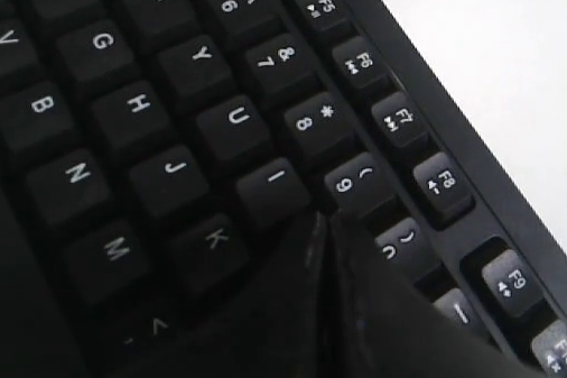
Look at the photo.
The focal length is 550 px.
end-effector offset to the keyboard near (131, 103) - Left 5 centimeters, then up 3 centimeters, then forward 3 centimeters
